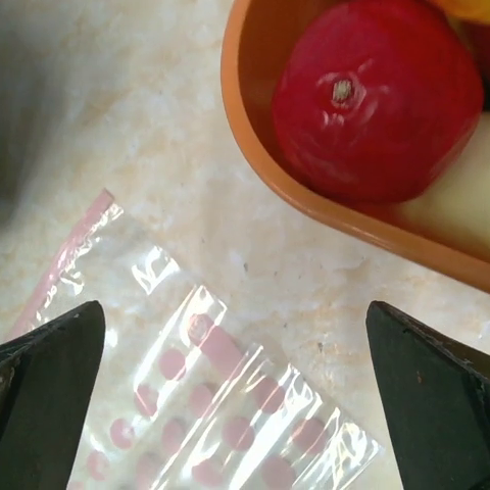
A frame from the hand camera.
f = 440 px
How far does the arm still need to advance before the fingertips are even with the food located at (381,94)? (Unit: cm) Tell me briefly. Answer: The approach-axis offset between the TCP and the food located at (381,94) is 4.3 cm.
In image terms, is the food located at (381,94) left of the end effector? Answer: No.
